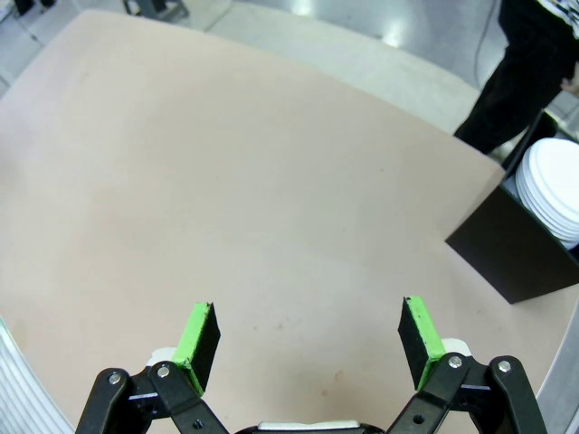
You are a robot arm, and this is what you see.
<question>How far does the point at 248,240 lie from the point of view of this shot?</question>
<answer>0.363 m</answer>
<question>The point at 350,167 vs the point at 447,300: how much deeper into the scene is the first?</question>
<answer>0.064 m</answer>
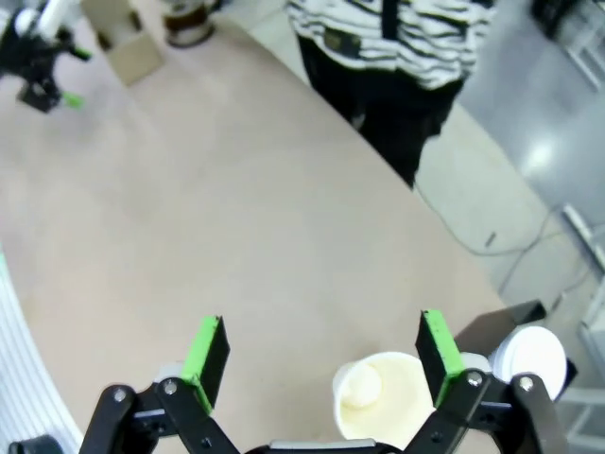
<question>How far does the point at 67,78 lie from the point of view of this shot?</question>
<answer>0.549 m</answer>
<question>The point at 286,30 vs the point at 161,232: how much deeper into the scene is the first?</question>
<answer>1.239 m</answer>
